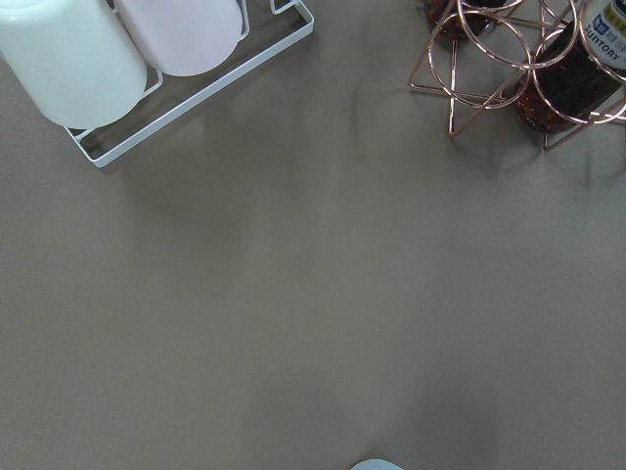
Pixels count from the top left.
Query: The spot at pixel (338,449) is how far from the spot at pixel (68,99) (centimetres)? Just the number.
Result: 30.7
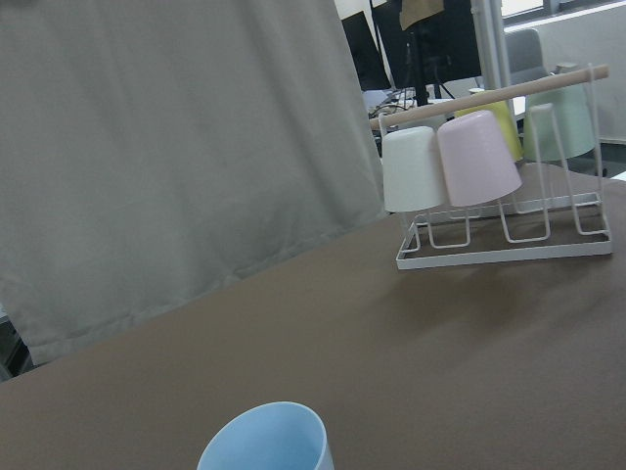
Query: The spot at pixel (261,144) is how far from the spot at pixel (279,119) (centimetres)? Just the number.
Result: 8.1
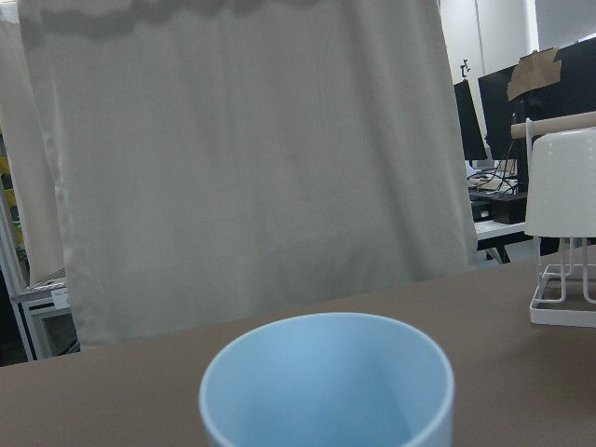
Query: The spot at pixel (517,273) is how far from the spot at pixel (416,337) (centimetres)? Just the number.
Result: 42.5
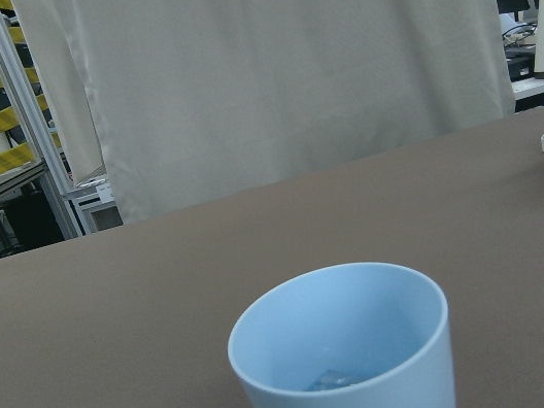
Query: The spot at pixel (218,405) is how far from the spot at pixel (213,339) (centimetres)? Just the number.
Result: 6.9
